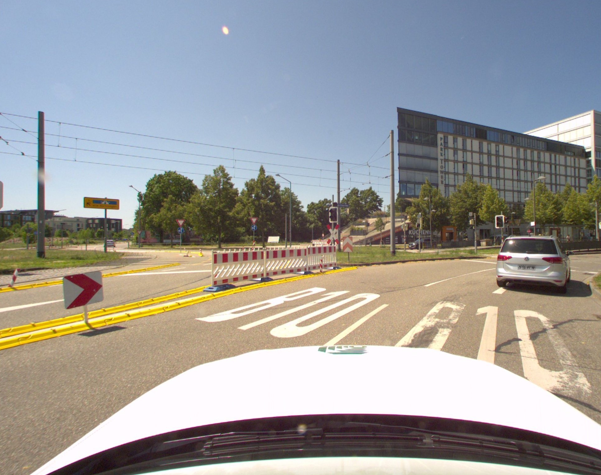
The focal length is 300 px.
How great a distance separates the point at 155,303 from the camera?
271 inches

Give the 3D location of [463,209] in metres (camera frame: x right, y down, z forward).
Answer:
(28.97, -4.81, 49.75)

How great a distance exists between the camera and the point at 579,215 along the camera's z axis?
137ft

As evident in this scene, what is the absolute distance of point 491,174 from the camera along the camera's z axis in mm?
68287

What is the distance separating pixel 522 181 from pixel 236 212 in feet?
236

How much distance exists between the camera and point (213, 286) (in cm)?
887

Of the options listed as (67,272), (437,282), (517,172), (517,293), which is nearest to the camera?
(517,293)

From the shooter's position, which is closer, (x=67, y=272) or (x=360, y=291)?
(x=360, y=291)

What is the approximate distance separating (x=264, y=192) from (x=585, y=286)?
39.8m

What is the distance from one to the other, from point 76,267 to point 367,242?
2017 inches

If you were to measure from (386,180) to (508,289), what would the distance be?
14.7 meters

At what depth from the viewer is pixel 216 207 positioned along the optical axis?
159 ft

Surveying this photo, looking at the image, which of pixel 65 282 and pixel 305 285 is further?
pixel 65 282

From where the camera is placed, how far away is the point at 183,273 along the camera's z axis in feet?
39.4

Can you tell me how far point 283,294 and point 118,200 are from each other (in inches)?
840

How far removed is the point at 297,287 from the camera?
28.9 feet

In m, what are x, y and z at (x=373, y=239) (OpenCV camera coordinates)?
(15.05, 0.43, 60.04)

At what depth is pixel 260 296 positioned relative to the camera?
7515mm

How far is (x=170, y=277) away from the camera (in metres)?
11.1

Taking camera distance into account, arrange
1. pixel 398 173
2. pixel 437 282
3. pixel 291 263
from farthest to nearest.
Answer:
pixel 398 173 → pixel 291 263 → pixel 437 282

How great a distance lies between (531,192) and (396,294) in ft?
288

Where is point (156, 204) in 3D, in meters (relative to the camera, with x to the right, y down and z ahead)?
(-28.73, -6.66, 65.31)

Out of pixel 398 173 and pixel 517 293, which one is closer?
pixel 517 293
